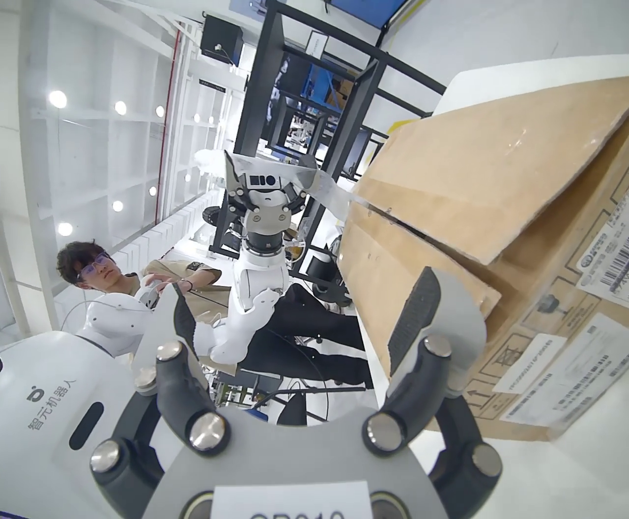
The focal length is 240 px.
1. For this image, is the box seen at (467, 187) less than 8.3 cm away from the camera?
no
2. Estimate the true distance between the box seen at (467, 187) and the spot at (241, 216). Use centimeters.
28.8
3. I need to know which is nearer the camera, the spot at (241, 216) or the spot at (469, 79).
spot at (241, 216)
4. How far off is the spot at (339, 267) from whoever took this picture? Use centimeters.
41.1
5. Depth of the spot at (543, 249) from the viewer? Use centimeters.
12.3
